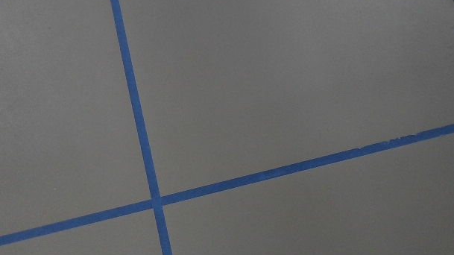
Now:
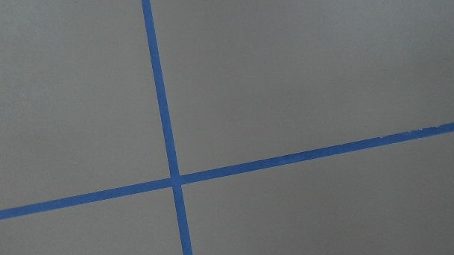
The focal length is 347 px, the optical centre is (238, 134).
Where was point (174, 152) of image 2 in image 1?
[154, 173]
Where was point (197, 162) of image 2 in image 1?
[177, 183]
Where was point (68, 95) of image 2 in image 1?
[46, 122]
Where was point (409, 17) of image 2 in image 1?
[382, 26]
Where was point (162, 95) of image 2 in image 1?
[139, 117]
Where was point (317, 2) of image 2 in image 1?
[290, 16]
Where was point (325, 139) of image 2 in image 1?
[304, 153]
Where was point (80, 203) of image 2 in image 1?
[62, 229]
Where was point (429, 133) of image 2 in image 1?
[407, 142]
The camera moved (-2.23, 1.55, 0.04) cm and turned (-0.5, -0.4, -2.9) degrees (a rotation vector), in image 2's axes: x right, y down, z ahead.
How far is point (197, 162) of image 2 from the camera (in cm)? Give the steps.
Same point in image 1: (177, 183)
Lens distortion: small
Corrected for the turn = (177, 183) rotated by (0.5, 0.4, 2.9) degrees = (177, 177)
Shift in x = 177 − 197 = -20 px
Pixels from centre = 177 − 238 = -61 px
Depth = (focal length × move right − pixels from centre × move ahead) / shift = (347 × (-2.23) − (-61) × 0.04) / (-20) = (-773.81 − (-2.44)) / (-20) = -771.37 / (-20) = 38.6 cm
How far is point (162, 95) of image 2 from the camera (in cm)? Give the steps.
Same point in image 1: (139, 117)
Lens distortion: small
Corrected for the turn = (139, 117) rotated by (0.5, 0.4, 2.9) degrees = (143, 109)
Shift in x = 143 − 162 = -19 px
Pixels from centre = 143 − 238 = -95 px
Depth = (focal length × move right − pixels from centre × move ahead) / shift = (347 × (-2.23) − (-95) × 0.04) / (-19) = (-773.81 − (-3.8)) / (-19) = -770.01 / (-19) = 40.5 cm
